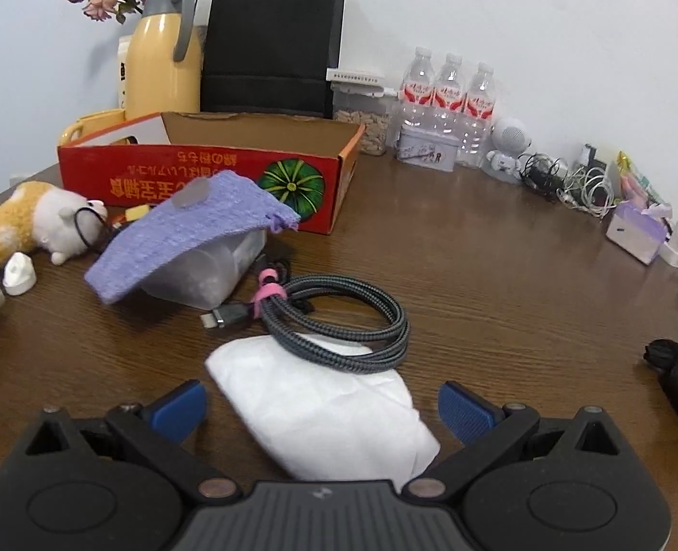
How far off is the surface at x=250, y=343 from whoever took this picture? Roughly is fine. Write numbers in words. Seventeen centimetres.
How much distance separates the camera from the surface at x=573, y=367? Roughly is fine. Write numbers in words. Twenty-one centimetres.
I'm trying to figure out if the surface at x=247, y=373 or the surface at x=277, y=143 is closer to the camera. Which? The surface at x=247, y=373.
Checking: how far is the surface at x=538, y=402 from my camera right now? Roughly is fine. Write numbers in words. Eighteen centimetres.
